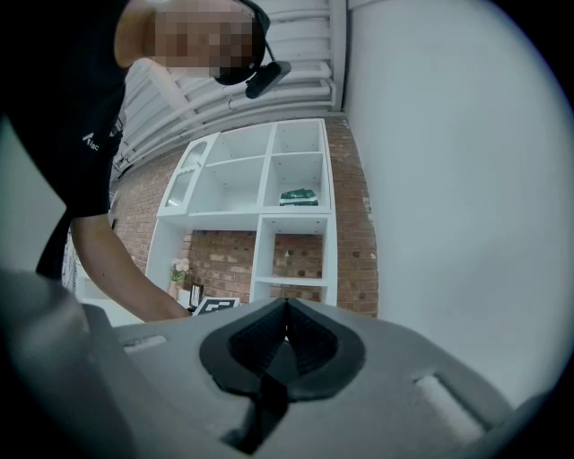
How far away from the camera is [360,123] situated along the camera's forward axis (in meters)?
0.838

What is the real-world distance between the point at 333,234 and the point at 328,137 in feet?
3.483

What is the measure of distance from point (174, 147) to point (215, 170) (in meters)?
1.744

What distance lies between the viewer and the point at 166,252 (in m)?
0.698

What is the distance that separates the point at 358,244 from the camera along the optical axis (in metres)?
0.749

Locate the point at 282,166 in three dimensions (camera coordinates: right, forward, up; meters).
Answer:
(-0.026, 0.705, 0.337)

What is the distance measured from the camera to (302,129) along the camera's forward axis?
0.767m

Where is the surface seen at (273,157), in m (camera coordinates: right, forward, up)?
(-0.071, 0.650, 0.362)

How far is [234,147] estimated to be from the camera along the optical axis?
36.03 inches

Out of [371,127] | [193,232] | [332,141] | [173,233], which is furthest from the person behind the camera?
[332,141]

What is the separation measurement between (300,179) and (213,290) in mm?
904

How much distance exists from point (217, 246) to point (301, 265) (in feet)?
1.915

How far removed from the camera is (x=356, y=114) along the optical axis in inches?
34.41

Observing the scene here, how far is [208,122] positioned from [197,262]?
1.684 m

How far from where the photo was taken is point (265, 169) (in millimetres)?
616

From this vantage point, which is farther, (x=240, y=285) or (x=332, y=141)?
(x=332, y=141)

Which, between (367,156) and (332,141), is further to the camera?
(332,141)

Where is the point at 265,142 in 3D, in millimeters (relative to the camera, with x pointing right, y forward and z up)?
(-157, 878, 611)

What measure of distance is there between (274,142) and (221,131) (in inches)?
49.82

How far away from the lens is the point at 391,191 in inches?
21.86

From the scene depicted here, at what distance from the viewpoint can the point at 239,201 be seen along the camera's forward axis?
2.910 feet

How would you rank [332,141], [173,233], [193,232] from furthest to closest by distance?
[332,141]
[193,232]
[173,233]
